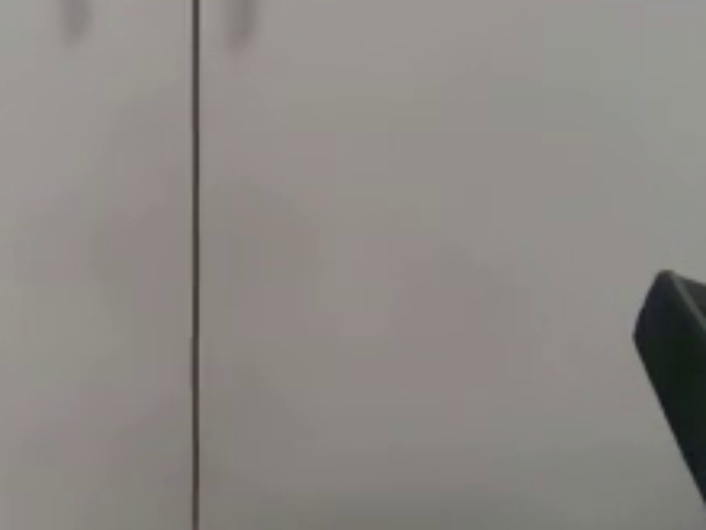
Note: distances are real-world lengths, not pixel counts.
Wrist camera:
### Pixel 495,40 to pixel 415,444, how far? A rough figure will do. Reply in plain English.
~27 cm

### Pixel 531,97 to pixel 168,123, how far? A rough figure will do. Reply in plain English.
~18 cm

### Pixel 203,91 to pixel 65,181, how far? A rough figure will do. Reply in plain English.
~9 cm

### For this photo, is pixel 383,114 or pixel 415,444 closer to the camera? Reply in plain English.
Looks like pixel 383,114.

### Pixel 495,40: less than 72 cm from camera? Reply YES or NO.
YES.

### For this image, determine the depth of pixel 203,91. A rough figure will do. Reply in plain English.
52 cm.

